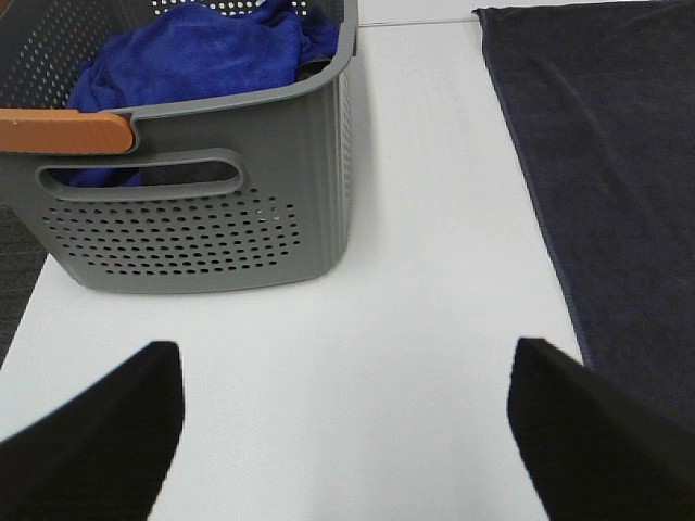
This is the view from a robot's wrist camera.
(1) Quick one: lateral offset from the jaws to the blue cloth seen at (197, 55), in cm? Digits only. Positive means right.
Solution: -12.3
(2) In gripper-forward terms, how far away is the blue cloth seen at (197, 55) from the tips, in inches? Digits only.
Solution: 15.5
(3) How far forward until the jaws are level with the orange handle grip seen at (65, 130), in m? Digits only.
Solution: 0.185
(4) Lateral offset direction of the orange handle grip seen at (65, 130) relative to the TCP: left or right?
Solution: left
